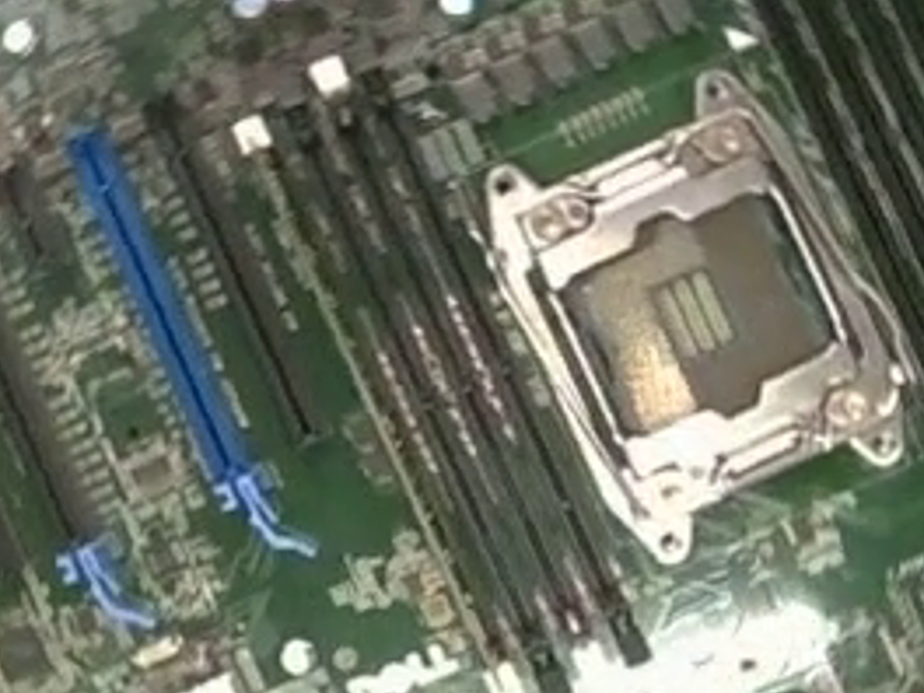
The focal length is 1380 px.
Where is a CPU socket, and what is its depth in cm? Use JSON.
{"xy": [708, 330], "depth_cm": 32.9}
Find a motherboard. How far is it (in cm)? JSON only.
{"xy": [488, 271], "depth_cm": 33.1}
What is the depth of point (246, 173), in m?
0.335
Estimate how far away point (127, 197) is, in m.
0.327
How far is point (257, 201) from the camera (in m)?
0.335
